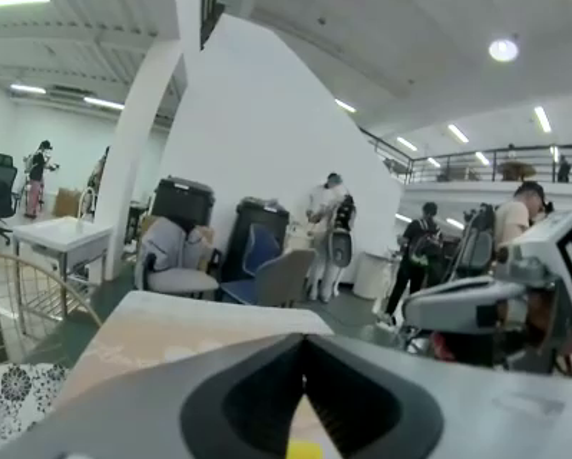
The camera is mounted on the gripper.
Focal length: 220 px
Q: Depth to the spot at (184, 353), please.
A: 15.6in, roughly.
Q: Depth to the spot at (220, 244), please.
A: 114.1in, roughly.
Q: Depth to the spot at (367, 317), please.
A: 101.9in, roughly.
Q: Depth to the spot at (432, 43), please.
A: 141.5in, roughly.
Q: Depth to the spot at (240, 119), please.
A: 107.6in, roughly.
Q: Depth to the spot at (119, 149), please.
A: 61.9in, roughly.
